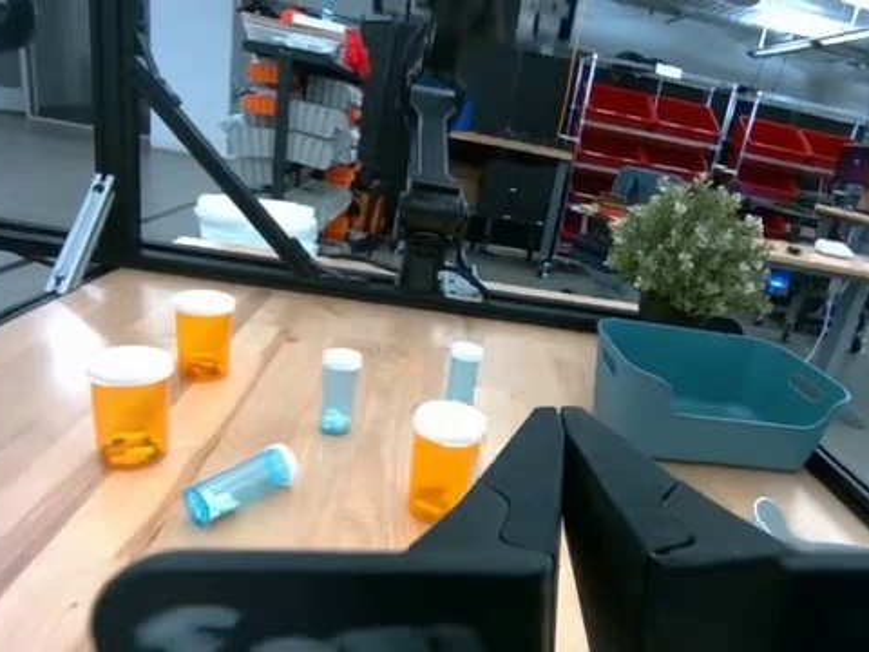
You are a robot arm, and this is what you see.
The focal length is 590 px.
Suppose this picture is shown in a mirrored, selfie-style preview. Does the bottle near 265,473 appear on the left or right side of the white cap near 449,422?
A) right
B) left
A

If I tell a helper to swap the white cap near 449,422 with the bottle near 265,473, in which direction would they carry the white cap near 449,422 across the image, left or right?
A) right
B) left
B

